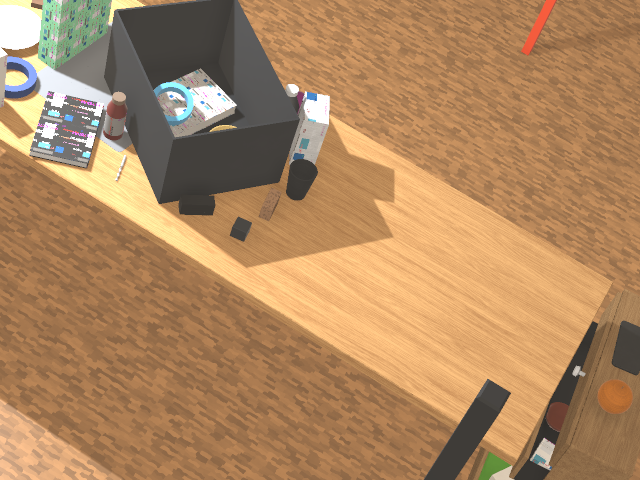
Checking: how far is the book located at (67, 130) from my camera right now, in centimetres? 300 centimeters
Where along the depth axis is the box located at (310, 127), counting from the camera, in centimetres? 302 centimeters
dist the bottle located at (115, 117) to the box located at (310, 127), in centimetres? 44 centimeters
What's the distance to the bottle located at (115, 117) from the camera position, in centimetres? 298 centimeters
Please tell me the depth of the point at (565, 165) as seen from the camera. Measure in centimetres. 456 centimeters
